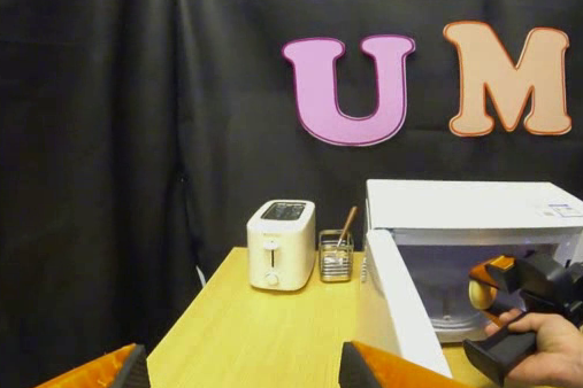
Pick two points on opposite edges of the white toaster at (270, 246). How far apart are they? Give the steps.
Actual size ≈ 12.8 cm
Endpoints: (246, 246), (313, 246)
Apparent size = 313 − 246 = 67 px
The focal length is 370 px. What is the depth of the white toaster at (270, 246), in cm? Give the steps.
Depth = focal length × actual size ÷ apparent size = 370 × 12.8 ÷ 67 = 70.7 cm
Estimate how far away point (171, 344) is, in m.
0.546
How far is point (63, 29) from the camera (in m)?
0.598
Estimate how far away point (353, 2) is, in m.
0.756
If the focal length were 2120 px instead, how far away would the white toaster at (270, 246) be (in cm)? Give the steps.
Depth = focal length × actual size ÷ apparent size = 2120 × 12.8 ÷ 67 = 405.0 cm
